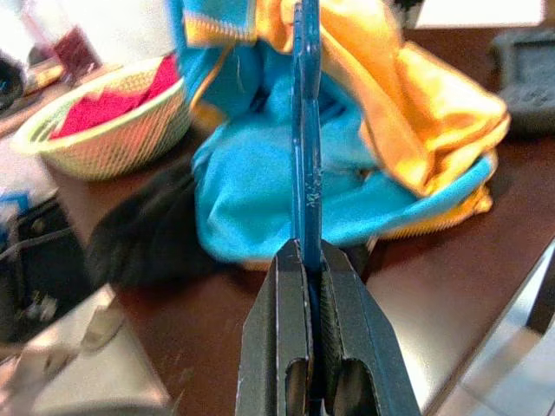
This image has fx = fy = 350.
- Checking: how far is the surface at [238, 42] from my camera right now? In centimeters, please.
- Approximately 30 centimeters.
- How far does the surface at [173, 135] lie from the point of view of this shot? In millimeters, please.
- The surface at [173, 135] sits about 544 millimeters away.
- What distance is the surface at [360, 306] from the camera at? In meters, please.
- 0.07 meters, roughly.
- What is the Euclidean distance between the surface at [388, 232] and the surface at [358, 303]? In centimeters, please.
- Roughly 21 centimeters in a straight line.
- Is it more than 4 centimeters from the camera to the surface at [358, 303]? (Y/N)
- Y
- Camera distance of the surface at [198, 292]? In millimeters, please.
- Its depth is about 302 millimeters.
